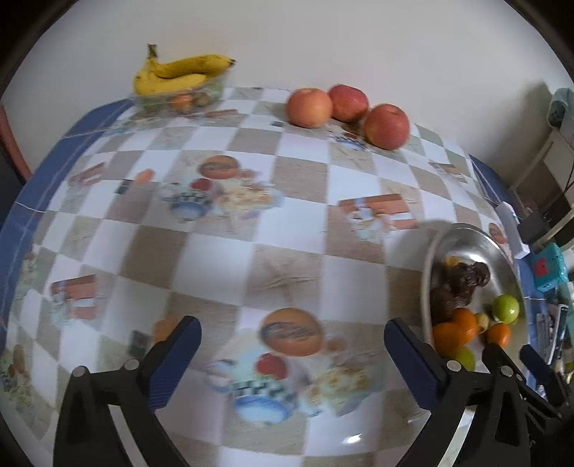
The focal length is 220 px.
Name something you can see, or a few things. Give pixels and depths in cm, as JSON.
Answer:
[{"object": "checkered bench", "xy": [222, 259], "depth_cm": 19.3}]

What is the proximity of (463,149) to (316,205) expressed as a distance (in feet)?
1.453

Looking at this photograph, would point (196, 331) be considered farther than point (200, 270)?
No

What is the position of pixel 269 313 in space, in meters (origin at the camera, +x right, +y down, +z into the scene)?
(-0.017, 0.050, 0.175)

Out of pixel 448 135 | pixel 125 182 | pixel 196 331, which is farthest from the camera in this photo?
pixel 448 135

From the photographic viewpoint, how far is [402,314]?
7.36 inches

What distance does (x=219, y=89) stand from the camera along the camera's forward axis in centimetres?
31.8

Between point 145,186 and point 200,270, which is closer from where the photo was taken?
point 200,270

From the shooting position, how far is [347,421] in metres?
0.138

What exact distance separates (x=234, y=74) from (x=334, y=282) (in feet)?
1.503

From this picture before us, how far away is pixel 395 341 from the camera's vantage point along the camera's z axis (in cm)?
9.3

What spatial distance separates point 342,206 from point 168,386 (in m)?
0.224

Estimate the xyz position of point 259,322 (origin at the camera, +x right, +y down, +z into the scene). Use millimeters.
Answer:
(-25, 56, 171)

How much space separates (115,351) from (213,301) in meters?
0.111

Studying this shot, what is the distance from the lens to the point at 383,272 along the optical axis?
0.205 m

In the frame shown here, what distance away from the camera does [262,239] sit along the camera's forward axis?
20.7 centimetres

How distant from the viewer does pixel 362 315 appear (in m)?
0.183

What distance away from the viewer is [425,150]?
0.336 meters
